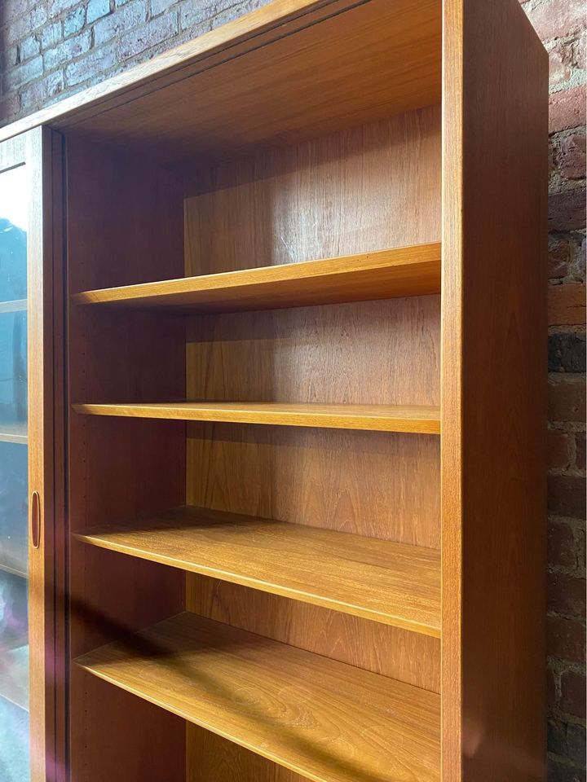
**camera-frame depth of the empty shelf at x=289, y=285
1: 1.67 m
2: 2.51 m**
1

